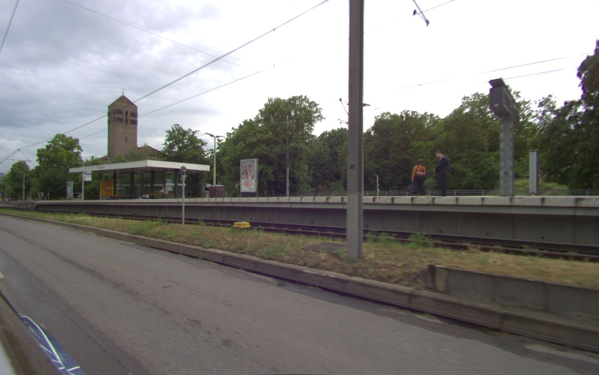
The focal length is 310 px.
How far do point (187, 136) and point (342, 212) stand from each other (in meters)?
59.8

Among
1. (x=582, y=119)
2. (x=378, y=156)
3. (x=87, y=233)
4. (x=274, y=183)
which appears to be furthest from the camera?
(x=378, y=156)

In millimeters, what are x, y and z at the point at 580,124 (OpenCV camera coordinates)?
(23960, -5068, 26085)

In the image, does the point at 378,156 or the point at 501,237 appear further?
the point at 378,156

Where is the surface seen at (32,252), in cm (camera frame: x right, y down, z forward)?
(-689, 168, 817)

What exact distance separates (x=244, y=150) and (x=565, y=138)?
105 feet

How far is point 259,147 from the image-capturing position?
1550 inches

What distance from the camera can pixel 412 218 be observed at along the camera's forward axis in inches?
383

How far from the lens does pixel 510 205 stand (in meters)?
7.62

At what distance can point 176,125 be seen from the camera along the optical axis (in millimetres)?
64597

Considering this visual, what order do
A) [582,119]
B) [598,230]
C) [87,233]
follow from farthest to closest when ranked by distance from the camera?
[582,119], [87,233], [598,230]

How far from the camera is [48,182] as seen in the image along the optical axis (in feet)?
255

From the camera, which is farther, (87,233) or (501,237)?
(87,233)

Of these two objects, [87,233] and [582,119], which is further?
[582,119]

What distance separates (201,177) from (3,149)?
2972 centimetres

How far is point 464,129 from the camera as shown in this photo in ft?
155

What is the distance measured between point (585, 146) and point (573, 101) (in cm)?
588

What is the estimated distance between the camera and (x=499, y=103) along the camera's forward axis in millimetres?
8605

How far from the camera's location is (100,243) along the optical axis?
9.50 meters

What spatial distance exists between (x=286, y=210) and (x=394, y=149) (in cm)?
4581

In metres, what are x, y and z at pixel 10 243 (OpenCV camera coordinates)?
(-8.89, 1.73, 9.73)

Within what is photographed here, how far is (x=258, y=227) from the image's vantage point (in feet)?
33.0

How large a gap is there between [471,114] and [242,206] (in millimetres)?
46474
